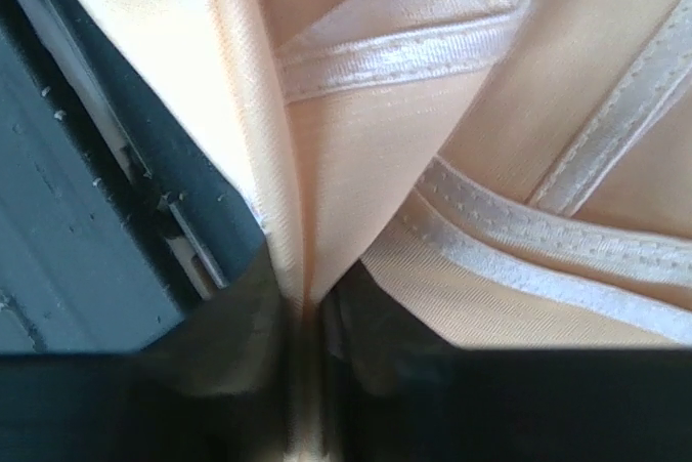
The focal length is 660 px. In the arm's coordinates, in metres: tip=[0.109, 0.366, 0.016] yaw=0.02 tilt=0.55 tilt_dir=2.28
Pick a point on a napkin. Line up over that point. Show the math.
Napkin: at (307, 302)
Spot straight below the gripper: (320, 220)
Error right in the image: about 0.015 m
Error up in the image: about 0.013 m, after correcting for the viewing angle (in raw pixels, the point is below the landing spot)
Image right, in the arm's axes = (cos(yaw), sin(yaw)) = (cos(0.02), sin(0.02)) = (1.000, 0.020)
Image up, in the arm's axes = (-sin(yaw), cos(yaw)) = (-0.020, 1.000)
Move = error right * image right + error up * image up = 0.015 * (1.000, 0.020) + 0.013 * (-0.020, 1.000) = (0.015, 0.013) m
Target = tip + move = (0.109, 0.366) + (0.015, 0.013) = (0.124, 0.379) m
Distance to move = sqrt(0.015^2 + 0.013^2) = 0.01985 m
Lined up before the move (within 0.02 m)? 0.01985 < 0.02, so yes
